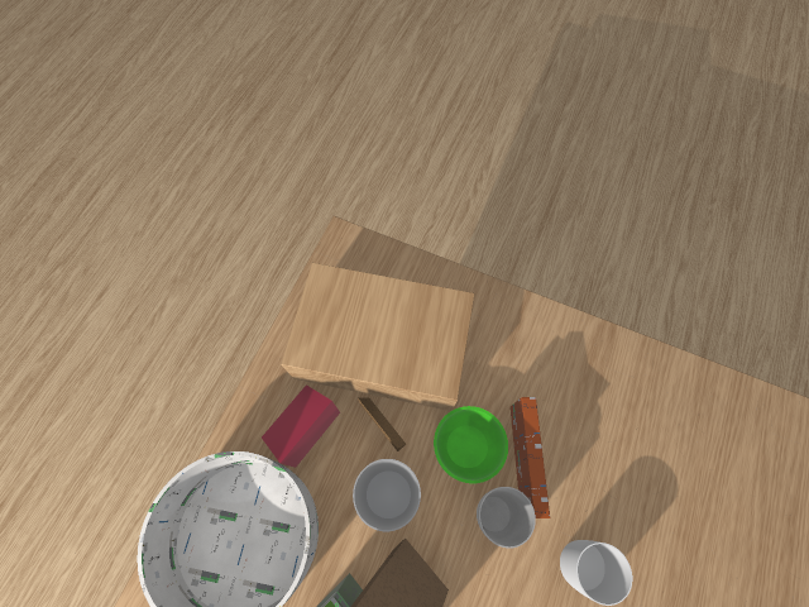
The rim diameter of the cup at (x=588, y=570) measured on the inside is 2.5 inches.
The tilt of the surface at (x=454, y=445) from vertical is 89°.
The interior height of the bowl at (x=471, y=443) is 1.5 inches.
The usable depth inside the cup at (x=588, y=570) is 2.8 inches.
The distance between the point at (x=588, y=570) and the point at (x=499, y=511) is 5.3 inches.
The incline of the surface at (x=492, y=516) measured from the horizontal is 0°.
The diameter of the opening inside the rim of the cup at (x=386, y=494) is 3.1 inches.
